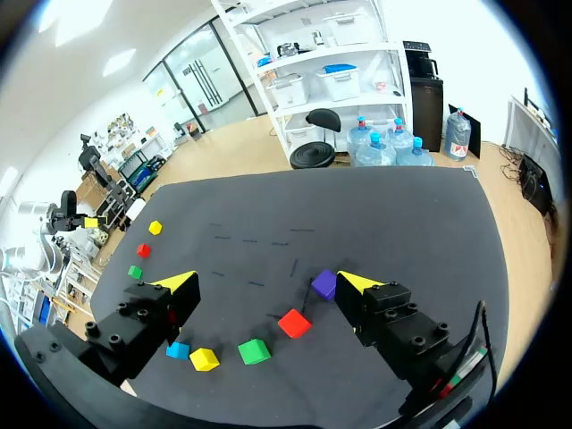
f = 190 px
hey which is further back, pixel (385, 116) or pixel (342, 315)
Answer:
pixel (385, 116)
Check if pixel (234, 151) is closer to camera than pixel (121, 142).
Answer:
yes
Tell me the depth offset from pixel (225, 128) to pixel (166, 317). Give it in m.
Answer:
-3.57 meters
